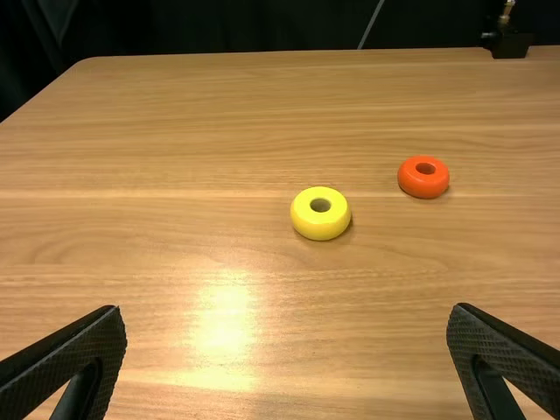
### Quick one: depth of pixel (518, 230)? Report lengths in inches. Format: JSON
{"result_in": 10.6}

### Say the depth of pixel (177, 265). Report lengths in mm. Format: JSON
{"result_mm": 261}

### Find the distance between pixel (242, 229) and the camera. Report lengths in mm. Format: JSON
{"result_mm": 285}

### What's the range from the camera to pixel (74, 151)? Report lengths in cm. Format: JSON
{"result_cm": 38.1}

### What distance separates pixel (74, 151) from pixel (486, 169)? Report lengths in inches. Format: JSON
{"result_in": 17.1}

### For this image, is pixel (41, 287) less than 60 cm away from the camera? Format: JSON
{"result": true}

